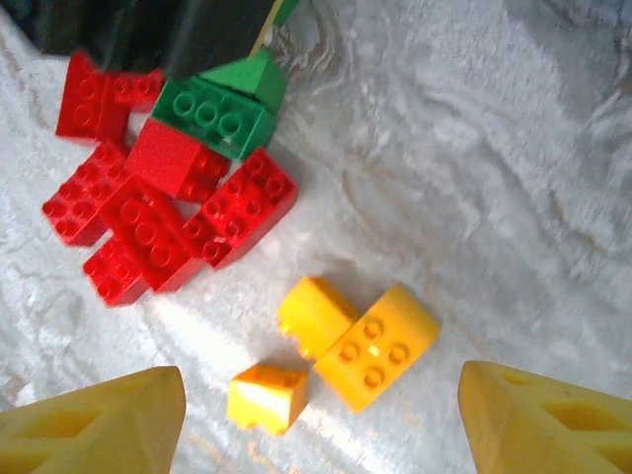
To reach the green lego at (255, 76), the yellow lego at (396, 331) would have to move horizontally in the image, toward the left.
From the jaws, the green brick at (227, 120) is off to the left as seen in the photo.
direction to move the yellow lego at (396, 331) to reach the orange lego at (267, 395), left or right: left
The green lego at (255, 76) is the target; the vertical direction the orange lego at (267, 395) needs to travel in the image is up.
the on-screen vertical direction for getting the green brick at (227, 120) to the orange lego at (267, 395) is down
